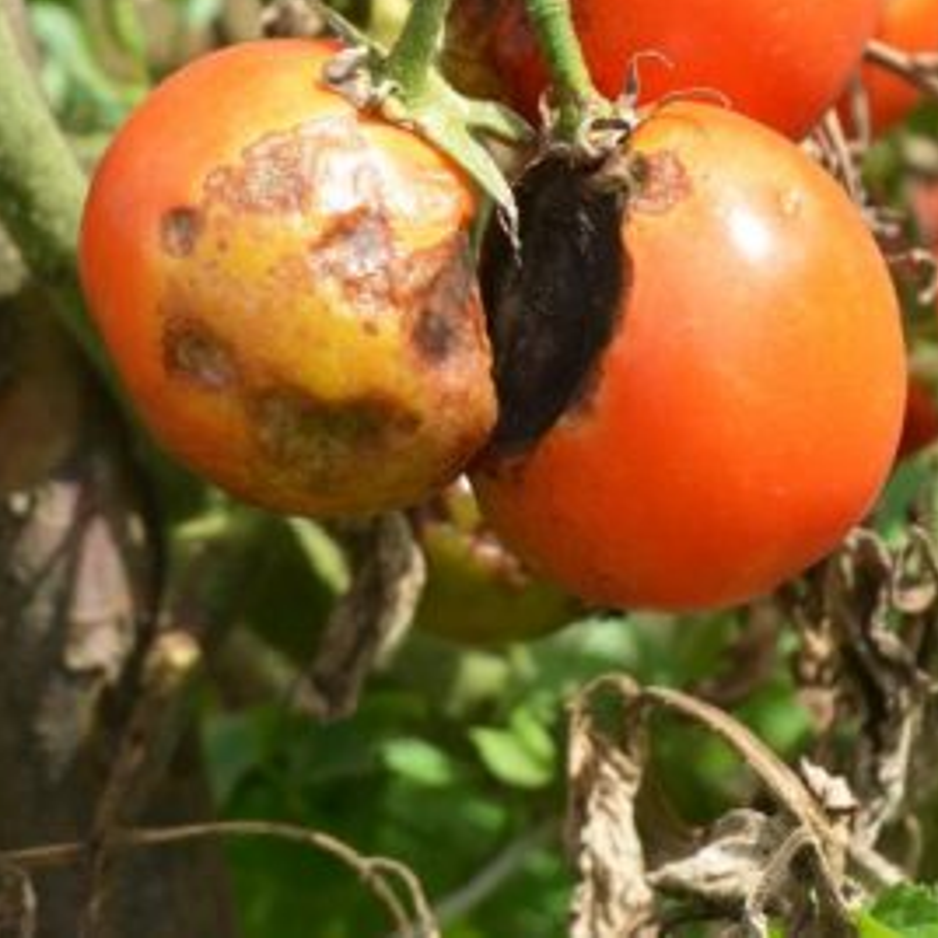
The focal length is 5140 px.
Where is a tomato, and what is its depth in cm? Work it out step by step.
Pixel: (691, 369)
Edge pixels: (645, 607), (736, 113)
Size in pixels = sqrt((736 - 645)**2 + (607 - 113)**2) = 502 px
Real size ~ 6.5 cm
Depth = focal length * real size / size in pixels = 5140 * 6.5 / 502 = 66.6 cm
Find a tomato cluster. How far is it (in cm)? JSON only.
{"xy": [628, 250], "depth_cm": 66.1}
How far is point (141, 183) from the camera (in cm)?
65.7
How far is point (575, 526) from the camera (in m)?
0.668
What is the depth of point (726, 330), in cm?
65.8
